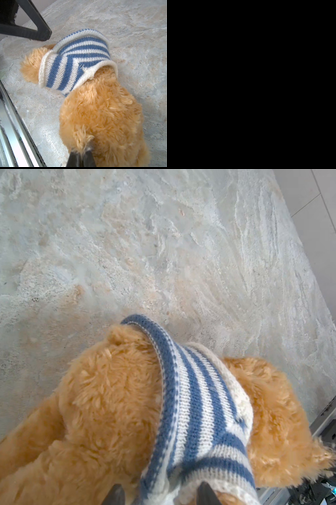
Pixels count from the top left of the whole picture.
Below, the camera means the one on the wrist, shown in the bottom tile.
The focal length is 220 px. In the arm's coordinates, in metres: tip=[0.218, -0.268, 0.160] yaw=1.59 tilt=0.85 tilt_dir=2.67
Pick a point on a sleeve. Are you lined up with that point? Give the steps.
Sleeve: pixel (217, 466)
Going straight down, the gripper lands at: (149, 491)
Offset right in the image ≈ 0.029 m
Offset up in the image ≈ 0.009 m
Image right, in the arm's axes = (cos(yaw), sin(yaw)) = (cos(1.59), sin(1.59)) = (-0.019, 1.000)
Image up, in the arm's axes = (-sin(yaw), cos(yaw)) = (-1.000, -0.019)
Move = offset right × image right + offset up × image up = 0.029 × (-0.019, 1.000) + 0.009 × (-1.000, -0.019) = (-0.010, 0.029) m
Goal = tip + move = (0.218, -0.268) + (-0.010, 0.029) = (0.208, -0.239) m
Length of the move = √((-0.010)² + 0.029²) = 0.031 m
Lined up (within 0.02 m)? 0.031 ≥ 0.02, so no
